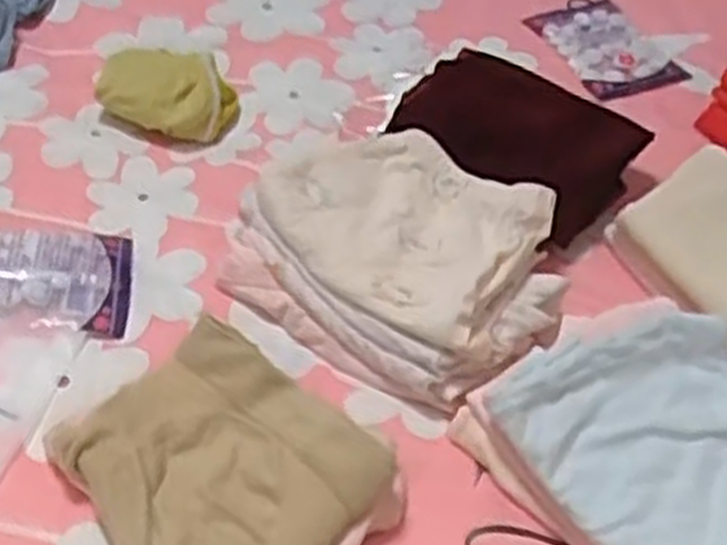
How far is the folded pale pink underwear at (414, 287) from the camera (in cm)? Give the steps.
Opposite edges: (245, 191), (557, 327)
Physical span ≈ 20.4 cm
Apparent span = √((557 - 245)² + (327 - 191)²) = 340 px
Focal length ≈ 1040 px
Distance from the camera = focal length × physical span / apparent span = 1040 × 20.4 / 340 = 62.4 cm
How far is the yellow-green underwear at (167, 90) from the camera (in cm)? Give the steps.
Opposite edges: (95, 90), (239, 102)
Physical span ≈ 10.3 cm
Apparent span = √((239 - 95)² + (102 - 90)²) = 144 px
Distance from the camera = focal length × physical span / apparent span = 1040 × 10.3 / 144 = 74.4 cm
